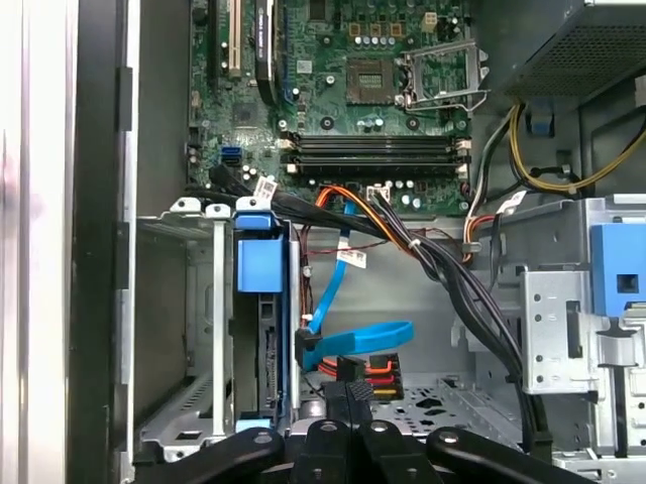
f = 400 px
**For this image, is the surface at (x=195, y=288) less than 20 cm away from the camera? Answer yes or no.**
no

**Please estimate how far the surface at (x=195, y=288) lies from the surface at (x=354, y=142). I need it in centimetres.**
approx. 18.8 cm

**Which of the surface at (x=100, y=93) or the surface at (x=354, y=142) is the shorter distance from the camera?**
the surface at (x=100, y=93)

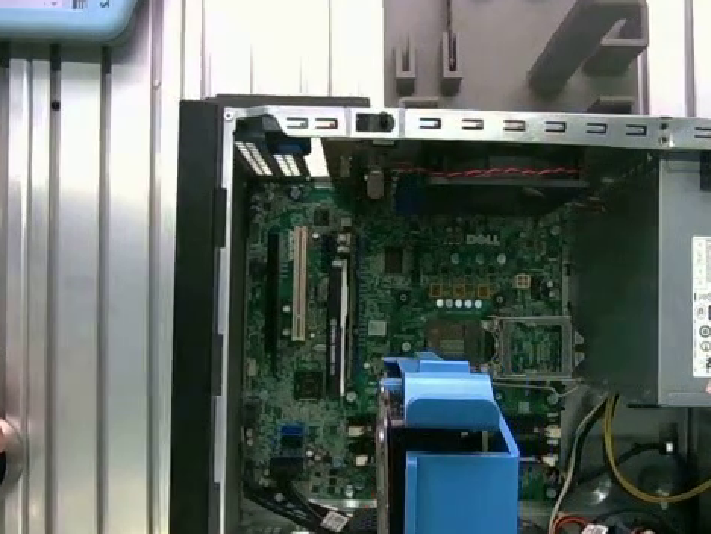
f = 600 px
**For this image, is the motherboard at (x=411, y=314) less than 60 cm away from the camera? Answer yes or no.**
yes

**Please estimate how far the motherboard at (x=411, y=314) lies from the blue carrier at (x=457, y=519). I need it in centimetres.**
approx. 35.7 cm

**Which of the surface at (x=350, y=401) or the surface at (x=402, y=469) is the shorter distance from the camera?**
the surface at (x=402, y=469)

